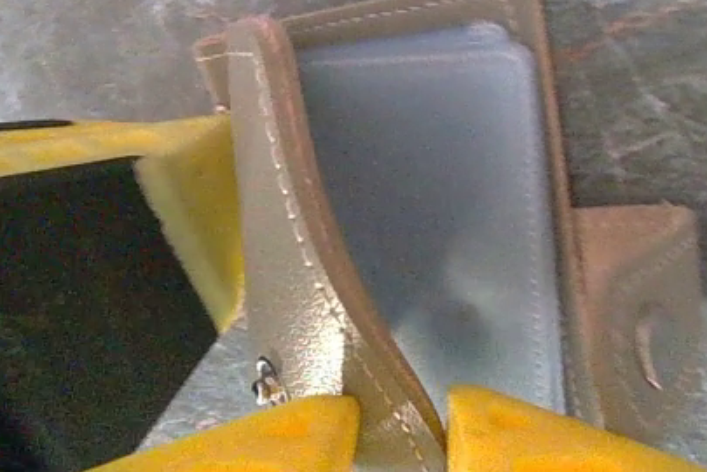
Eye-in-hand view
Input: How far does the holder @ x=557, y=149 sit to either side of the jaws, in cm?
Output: The side-to-side move that centers the gripper on the holder @ x=557, y=149 is 2.6 centimeters right.
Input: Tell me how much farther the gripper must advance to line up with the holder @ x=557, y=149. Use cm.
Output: In the gripper's forward direction, the gap from the tips to the holder @ x=557, y=149 measures 3.0 centimeters.
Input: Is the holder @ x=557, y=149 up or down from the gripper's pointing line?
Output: In gripper coordinates, pointing straight at the holder @ x=557, y=149 requires the gripper to move up.
